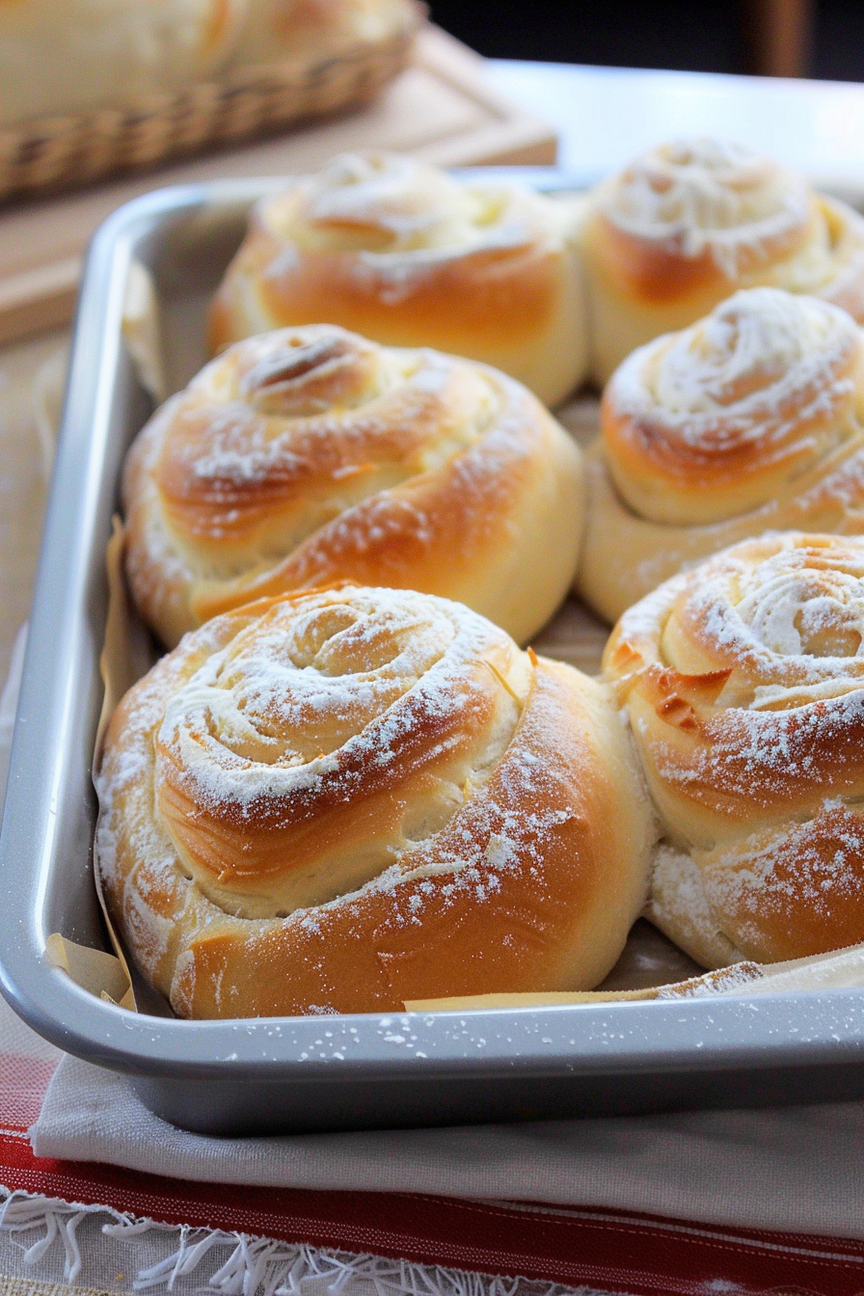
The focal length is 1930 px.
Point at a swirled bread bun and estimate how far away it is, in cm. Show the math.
Position in the image: (368, 812)
Opposite edges: (100, 803), (652, 820)
Span in the image = √((652 − 100)² + (820 − 803)²) = 552 px
Real span ≈ 11.0 cm
Distance = focal length × real span ÷ span in the image = 1930 × 11.0 ÷ 552 = 38.5 cm
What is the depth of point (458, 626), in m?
0.409
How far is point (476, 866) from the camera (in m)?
0.377
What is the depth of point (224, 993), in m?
0.379
